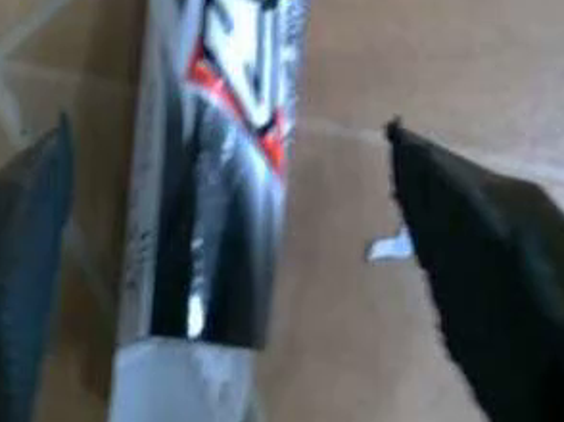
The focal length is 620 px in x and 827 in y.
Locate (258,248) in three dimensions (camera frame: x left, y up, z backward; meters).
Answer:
(0.005, -0.006, -0.128)

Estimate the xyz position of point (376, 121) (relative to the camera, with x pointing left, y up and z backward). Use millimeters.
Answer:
(-23, 17, -158)

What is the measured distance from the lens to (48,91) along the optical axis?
143 millimetres

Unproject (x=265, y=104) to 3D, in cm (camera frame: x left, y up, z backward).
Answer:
(0.4, 1.7, -13.0)

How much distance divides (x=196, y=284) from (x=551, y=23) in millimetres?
109

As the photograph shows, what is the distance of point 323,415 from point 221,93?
0.061 metres

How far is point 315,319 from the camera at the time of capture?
0.493ft

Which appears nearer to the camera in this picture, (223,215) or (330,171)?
(223,215)

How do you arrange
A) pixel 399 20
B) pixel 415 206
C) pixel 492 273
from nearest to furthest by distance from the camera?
pixel 492 273 → pixel 415 206 → pixel 399 20

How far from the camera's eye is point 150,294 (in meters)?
0.122

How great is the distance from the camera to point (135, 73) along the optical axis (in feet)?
0.487

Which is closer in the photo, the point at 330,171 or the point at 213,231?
the point at 213,231

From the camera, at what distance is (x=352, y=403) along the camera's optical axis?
0.150 meters

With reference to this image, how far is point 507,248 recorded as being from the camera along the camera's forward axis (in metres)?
0.104

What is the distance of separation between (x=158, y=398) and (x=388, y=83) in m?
0.082

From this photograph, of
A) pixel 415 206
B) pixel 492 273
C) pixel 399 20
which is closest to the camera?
pixel 492 273

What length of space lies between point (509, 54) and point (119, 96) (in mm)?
99

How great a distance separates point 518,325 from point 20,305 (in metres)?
0.077

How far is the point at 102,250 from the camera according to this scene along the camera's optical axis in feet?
0.469

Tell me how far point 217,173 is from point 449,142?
2.57 inches

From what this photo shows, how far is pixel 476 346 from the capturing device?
11.4 centimetres

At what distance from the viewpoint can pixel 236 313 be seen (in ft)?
0.408

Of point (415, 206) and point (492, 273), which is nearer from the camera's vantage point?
point (492, 273)
